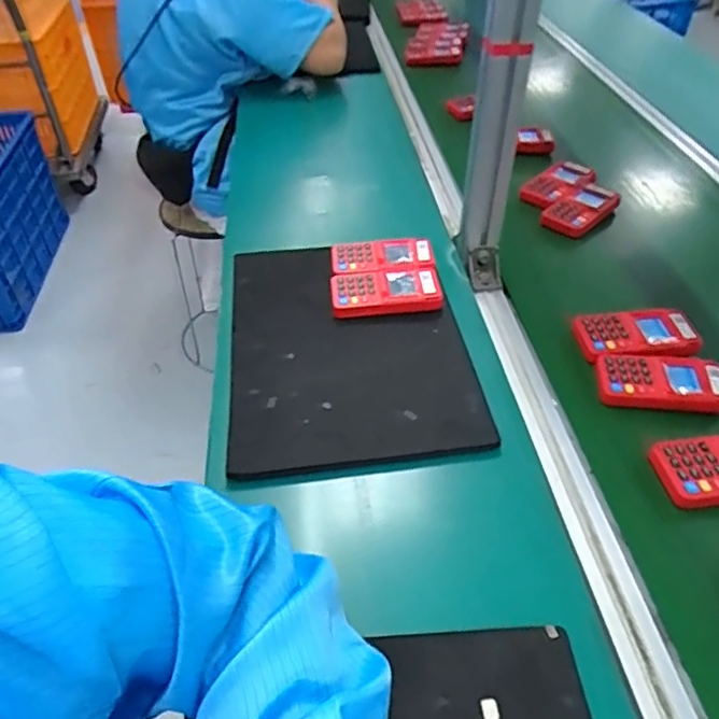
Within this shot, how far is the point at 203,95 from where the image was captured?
1.171 meters

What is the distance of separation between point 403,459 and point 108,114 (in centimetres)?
248.8

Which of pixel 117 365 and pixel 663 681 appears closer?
pixel 663 681

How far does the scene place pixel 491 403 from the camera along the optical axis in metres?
0.591

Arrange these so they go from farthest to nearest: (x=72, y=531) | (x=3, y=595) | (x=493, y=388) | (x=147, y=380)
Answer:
(x=147, y=380) → (x=493, y=388) → (x=72, y=531) → (x=3, y=595)

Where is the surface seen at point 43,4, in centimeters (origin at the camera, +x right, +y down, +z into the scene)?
(-93.1, -104.5, 179.9)

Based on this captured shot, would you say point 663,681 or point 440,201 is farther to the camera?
point 440,201

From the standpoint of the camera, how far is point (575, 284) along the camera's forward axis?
2.774 feet

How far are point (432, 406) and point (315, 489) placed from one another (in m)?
0.138

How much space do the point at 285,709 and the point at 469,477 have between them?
28.0 centimetres

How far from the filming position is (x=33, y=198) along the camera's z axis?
2.014 meters

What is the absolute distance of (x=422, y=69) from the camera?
1236 millimetres

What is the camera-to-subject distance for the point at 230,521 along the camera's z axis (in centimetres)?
34.6

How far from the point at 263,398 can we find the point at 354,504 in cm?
14.9

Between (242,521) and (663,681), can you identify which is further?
(663,681)

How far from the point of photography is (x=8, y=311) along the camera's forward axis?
6.101 feet

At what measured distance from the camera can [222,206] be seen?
53.42 inches

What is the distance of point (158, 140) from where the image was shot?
1.260 metres

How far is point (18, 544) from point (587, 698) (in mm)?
364

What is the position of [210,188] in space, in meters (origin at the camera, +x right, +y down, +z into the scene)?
(-0.315, -0.360, 1.290)

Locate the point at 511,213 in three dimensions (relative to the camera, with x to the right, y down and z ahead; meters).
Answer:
(0.218, -0.209, 0.873)

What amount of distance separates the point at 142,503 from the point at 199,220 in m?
1.227

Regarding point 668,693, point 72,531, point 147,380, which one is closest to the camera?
point 72,531
